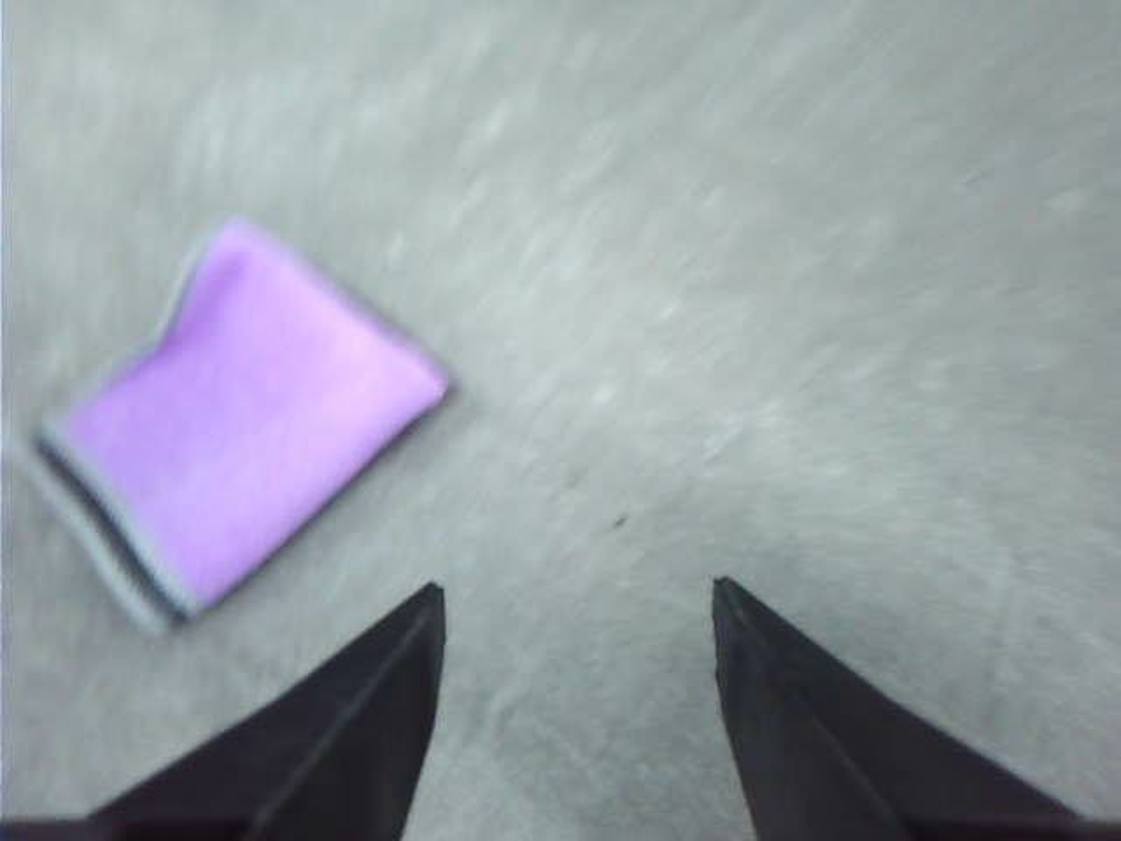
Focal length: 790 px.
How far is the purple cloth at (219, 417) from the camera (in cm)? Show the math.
Physical size ~ 12.2 cm
Endpoints: (111, 520), (347, 298)
Size in the image = sqrt((347 - 111)**2 + (520 - 298)**2) = 324 px
Depth = focal length * physical size / size in the image = 790 * 12.2 / 324 = 29.7 cm
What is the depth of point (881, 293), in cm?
34.2
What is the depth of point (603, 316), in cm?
34.4
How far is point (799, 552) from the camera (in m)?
0.283
